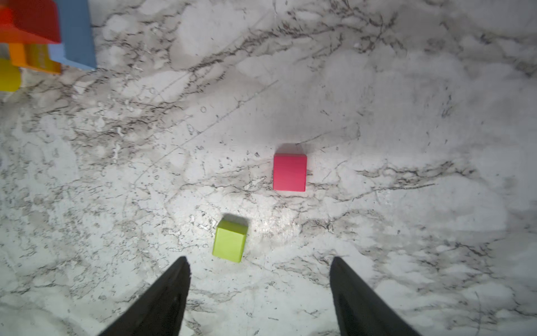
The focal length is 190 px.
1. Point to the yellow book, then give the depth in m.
I can't find the yellow book in this picture.
2. How wide do my fingers need to spread to hold the lime-green cube?
approx. 0.030 m
3. Point to the pinkish-red cube, then give the depth in m.
x=289, y=172, 0.167 m
